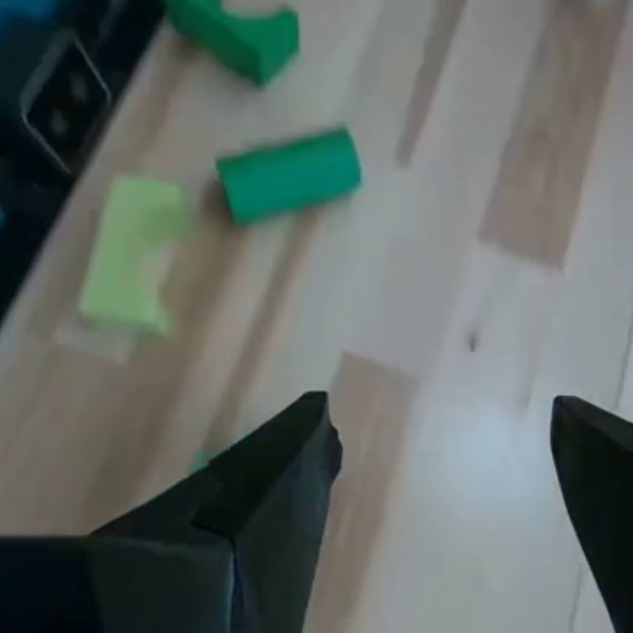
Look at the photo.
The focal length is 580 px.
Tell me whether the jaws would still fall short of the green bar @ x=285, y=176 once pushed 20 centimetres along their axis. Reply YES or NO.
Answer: NO.
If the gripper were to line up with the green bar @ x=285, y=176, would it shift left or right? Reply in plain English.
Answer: My answer: left.
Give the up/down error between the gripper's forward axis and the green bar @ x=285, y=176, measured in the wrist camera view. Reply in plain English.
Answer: Estimate: 2.7 centimetres up.
